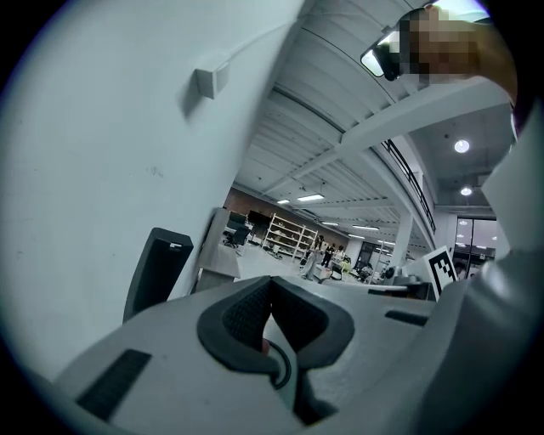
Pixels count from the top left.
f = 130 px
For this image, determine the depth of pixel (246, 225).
3.71 meters
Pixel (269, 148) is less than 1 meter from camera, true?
No
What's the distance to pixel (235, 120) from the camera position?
0.61 meters
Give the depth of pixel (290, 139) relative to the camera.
1.87 meters
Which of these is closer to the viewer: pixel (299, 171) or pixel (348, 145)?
Pixel (348, 145)
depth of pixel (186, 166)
0.35 meters
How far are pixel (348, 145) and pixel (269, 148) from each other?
1.48 meters
